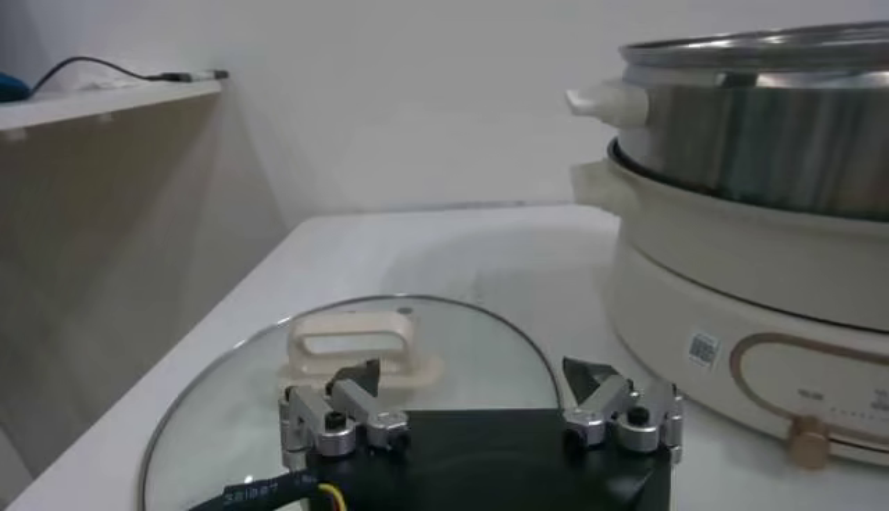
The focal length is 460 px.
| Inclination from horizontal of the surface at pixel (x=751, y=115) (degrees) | 87 |
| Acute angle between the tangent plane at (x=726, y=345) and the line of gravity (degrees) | 5 |
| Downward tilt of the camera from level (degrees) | 25 |
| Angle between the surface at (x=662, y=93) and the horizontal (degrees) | 88 |
